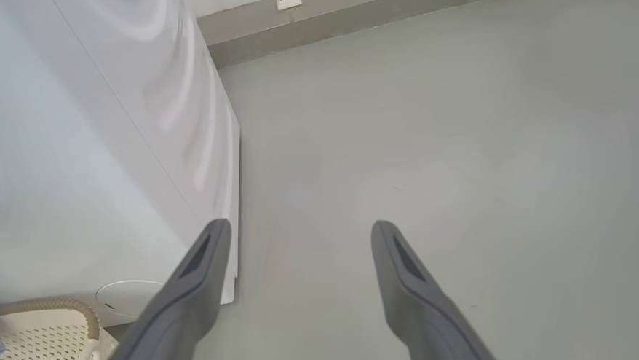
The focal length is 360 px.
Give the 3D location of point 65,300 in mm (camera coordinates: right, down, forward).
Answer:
(-312, 148, 405)

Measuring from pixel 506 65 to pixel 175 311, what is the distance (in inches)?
34.80

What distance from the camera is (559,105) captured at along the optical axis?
0.681 m

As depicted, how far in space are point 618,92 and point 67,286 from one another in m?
0.931

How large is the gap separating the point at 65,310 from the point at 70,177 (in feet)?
0.711

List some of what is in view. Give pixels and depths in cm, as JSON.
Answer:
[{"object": "basket", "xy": [36, 355], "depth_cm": 46.1}]

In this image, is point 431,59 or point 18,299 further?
point 431,59

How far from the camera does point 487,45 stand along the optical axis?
0.869 metres

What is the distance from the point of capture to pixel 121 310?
0.457 m

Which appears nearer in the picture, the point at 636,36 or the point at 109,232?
the point at 109,232

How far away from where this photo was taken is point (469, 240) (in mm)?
518

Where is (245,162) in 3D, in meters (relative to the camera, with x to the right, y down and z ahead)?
(-0.156, -0.037, 0.742)

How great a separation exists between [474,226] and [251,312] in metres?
0.346

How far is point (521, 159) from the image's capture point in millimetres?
607

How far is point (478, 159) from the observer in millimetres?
625

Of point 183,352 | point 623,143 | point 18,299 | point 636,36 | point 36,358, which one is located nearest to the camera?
point 183,352

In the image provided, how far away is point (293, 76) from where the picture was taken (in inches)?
37.96

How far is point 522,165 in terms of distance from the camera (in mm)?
596
